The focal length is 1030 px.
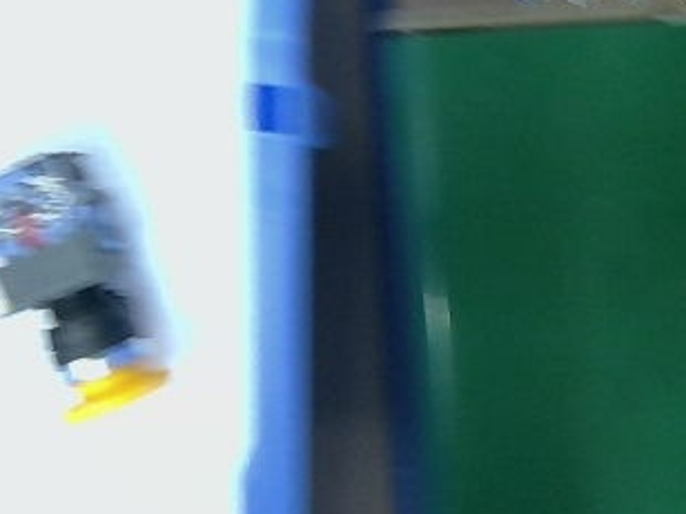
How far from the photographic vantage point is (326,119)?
36.8 centimetres

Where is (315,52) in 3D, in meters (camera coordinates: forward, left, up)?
(0.367, 0.010, 0.073)

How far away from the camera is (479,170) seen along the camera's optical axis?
31.9 centimetres

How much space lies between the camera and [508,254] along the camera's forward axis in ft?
1.05

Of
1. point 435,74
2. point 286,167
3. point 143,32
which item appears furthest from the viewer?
point 143,32

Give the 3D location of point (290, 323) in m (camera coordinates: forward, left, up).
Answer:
(0.272, 0.014, -0.017)

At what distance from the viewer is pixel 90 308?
352 mm

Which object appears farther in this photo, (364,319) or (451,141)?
(364,319)

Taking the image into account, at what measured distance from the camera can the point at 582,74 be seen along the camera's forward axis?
314 mm

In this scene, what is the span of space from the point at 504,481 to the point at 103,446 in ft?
0.46

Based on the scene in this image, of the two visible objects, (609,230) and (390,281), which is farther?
(390,281)

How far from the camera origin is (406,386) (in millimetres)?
378

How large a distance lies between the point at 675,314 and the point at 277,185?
0.443 ft

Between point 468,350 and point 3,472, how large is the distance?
0.17 meters

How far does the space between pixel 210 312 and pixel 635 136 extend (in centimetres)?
15.5

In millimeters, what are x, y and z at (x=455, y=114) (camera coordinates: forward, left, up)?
(317, -35, 44)

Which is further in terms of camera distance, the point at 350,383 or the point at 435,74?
the point at 350,383

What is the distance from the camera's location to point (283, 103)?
266mm

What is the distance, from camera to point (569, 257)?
12.56 inches

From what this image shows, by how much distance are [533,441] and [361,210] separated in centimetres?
10.3

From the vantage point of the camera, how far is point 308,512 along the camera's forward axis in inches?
15.19

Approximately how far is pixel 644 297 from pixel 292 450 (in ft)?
0.40

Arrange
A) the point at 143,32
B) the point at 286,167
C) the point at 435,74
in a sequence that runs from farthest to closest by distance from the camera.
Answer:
the point at 143,32 > the point at 435,74 > the point at 286,167
